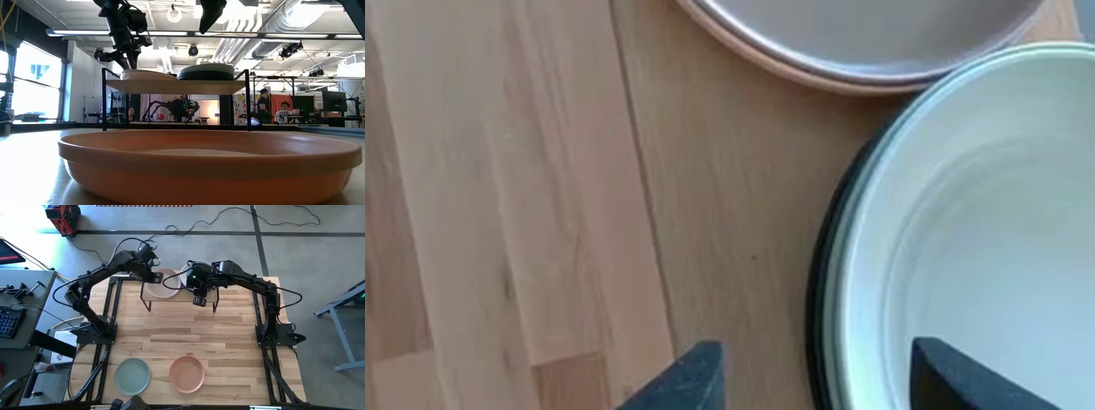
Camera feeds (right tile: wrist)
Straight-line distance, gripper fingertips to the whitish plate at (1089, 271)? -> I'd put it at 18.7 centimeters.
